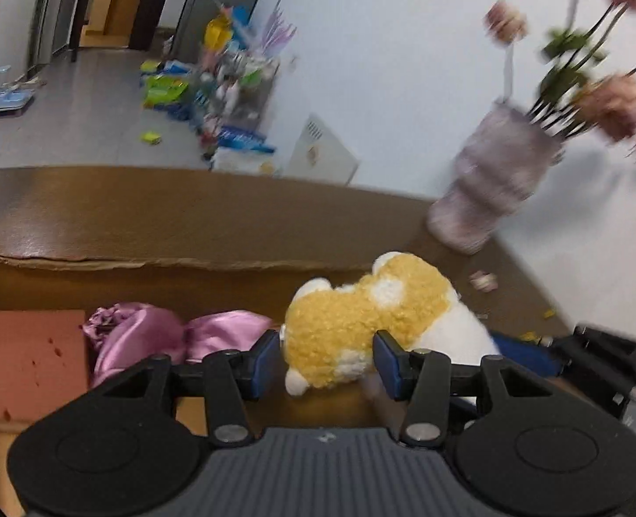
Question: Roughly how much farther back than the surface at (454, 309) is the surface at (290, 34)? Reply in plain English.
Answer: The surface at (290, 34) sits 1306 millimetres further back.

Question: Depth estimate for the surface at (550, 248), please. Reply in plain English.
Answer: Estimated at 524 millimetres.

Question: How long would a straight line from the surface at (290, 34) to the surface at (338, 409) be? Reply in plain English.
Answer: Best guess: 1807 millimetres.

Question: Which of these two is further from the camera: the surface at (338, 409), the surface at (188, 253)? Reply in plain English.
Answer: I'd go with the surface at (188, 253).

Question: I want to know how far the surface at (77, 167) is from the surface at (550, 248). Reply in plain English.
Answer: That's roughly 766 millimetres.

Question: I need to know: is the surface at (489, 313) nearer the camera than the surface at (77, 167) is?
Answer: Nope.

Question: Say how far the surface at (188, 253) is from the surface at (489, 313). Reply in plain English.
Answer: 366 millimetres

